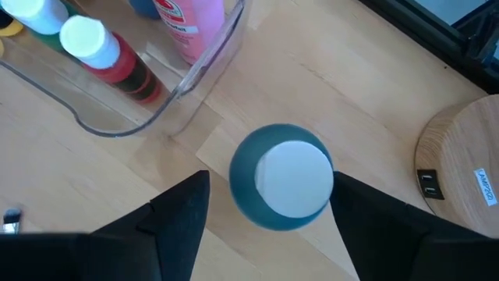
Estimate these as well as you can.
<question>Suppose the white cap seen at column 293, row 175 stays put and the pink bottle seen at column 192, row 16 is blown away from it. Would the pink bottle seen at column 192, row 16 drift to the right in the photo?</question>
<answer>no</answer>
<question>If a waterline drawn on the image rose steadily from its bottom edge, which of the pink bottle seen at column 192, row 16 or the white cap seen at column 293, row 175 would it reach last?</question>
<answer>the pink bottle</answer>
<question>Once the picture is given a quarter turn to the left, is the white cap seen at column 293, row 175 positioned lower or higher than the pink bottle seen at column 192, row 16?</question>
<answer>higher</answer>
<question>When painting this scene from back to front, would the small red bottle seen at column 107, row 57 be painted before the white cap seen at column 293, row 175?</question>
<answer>yes</answer>
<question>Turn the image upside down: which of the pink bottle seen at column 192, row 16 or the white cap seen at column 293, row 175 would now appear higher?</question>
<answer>the white cap</answer>
